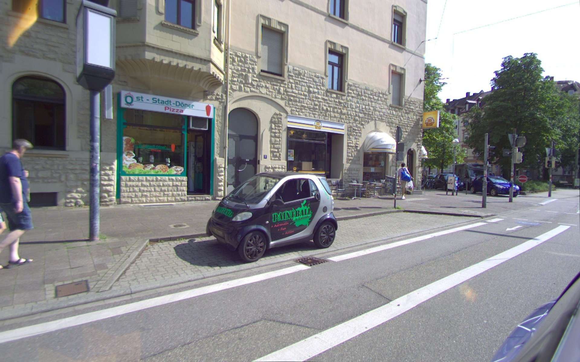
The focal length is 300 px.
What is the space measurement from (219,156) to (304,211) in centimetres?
632

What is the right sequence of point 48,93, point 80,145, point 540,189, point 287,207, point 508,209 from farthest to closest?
point 540,189 → point 508,209 → point 48,93 → point 80,145 → point 287,207

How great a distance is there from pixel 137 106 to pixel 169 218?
4123 mm

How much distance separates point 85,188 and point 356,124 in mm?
12213

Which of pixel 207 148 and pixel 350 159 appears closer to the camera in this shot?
pixel 207 148

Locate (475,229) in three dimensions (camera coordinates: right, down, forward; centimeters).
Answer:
(553, 146, 876)

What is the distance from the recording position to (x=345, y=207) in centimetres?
1111

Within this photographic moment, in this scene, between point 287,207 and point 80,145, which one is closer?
point 287,207

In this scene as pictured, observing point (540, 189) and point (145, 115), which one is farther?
point (540, 189)

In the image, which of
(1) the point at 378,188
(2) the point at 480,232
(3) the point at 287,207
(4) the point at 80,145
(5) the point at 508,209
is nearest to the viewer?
(3) the point at 287,207

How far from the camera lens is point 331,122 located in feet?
48.4

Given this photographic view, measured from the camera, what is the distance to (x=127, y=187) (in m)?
9.60

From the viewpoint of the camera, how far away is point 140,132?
511 inches

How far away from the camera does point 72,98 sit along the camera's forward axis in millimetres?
8781

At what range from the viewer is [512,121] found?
28.5 meters

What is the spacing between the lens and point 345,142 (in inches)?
605

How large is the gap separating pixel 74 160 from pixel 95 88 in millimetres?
4383

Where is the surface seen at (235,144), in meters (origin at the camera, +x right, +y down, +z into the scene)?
(-2.05, -1.28, 12.03)

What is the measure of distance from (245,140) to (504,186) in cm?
1984

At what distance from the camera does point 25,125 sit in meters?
13.0

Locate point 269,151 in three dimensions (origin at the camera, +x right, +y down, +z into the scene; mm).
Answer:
(-706, -1075, 12733)

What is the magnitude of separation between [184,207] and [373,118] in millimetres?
11522

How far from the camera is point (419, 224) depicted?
361 inches
